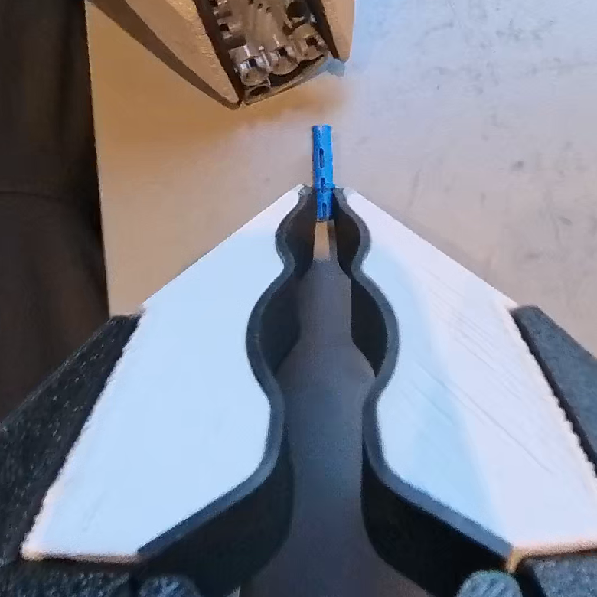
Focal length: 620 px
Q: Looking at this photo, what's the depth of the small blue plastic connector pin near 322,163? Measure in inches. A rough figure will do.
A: 6 in.
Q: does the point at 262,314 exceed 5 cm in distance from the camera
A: Yes.
